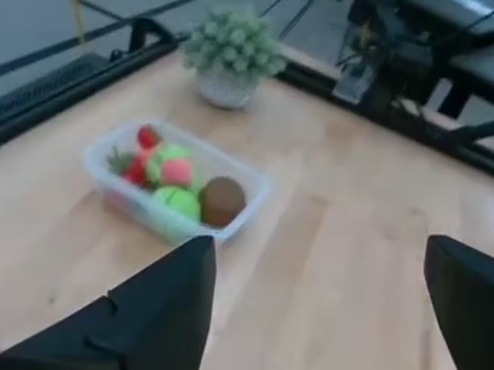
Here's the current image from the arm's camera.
From the jaws, how far left or right is the tupperware at x=142, y=215?
147 mm left to line up with the tupperware at x=142, y=215.
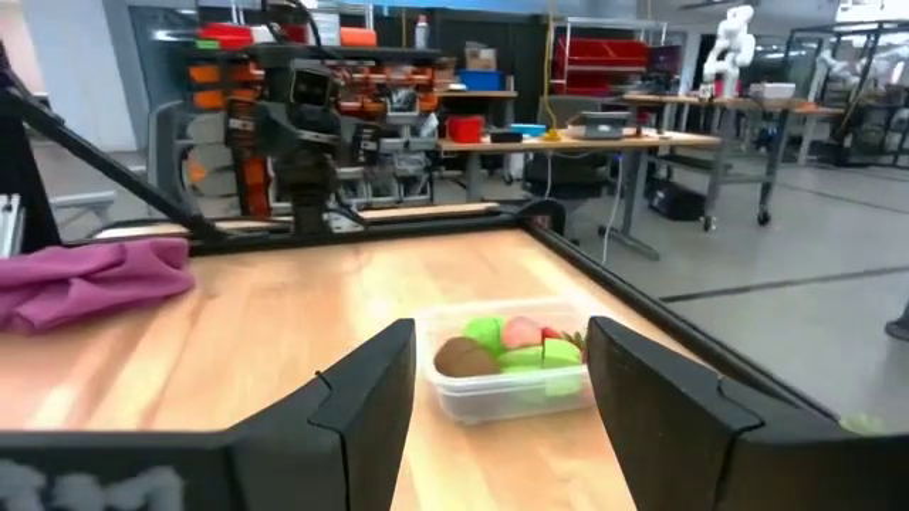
From the jaws, how far left or right is the produce at x=514, y=356?
36 mm right to line up with the produce at x=514, y=356.
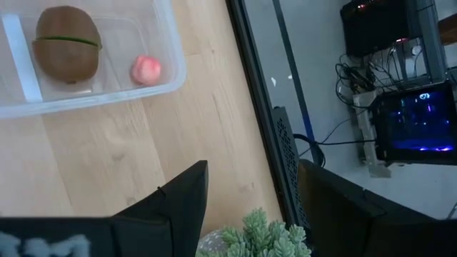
From the jaws, how far left or right is the brown kiwi at x=68, y=51?
146 mm left to line up with the brown kiwi at x=68, y=51.
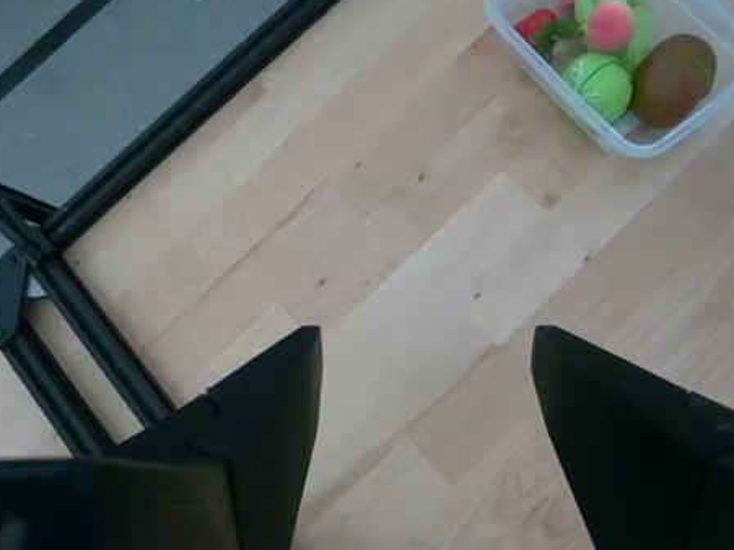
From the jaws, how far left or right is the brown kiwi at x=674, y=75?
185 mm right to line up with the brown kiwi at x=674, y=75.
